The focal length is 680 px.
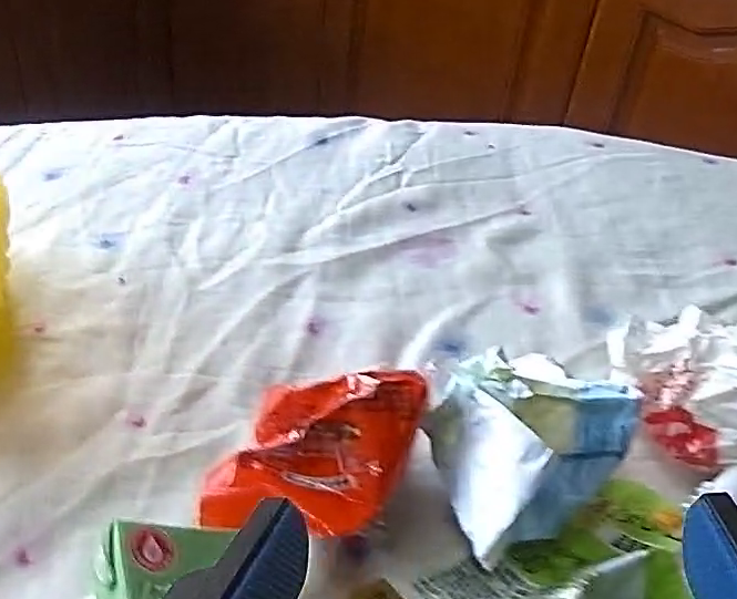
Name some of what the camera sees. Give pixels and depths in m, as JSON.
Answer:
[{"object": "orange wrapper", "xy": [313, 450], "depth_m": 0.201}, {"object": "white spotted tablecloth", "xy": [302, 223], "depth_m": 0.335}, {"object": "white-blue pouch", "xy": [523, 455], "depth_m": 0.188}, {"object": "crumpled white paper", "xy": [728, 367], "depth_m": 0.213}]

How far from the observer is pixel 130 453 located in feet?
0.778

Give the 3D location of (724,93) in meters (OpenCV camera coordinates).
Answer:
(0.412, -0.253, 0.708)

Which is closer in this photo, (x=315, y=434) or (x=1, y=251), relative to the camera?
(x=315, y=434)

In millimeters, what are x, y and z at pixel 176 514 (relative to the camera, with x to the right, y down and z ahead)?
(-68, 72, 221)

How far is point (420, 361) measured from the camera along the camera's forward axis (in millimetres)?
277

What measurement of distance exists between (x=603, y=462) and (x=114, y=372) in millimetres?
189

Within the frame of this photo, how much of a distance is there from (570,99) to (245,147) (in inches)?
23.98

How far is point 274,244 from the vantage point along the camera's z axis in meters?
0.323

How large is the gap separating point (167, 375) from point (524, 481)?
0.487 feet

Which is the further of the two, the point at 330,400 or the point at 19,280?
the point at 19,280

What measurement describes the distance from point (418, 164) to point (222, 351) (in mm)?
167

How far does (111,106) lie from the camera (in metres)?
1.352

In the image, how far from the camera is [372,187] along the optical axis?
360 millimetres

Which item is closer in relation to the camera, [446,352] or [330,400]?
[330,400]

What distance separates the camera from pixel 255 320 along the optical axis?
288 mm

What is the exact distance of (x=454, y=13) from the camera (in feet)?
2.971

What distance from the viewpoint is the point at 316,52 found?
111.7 centimetres
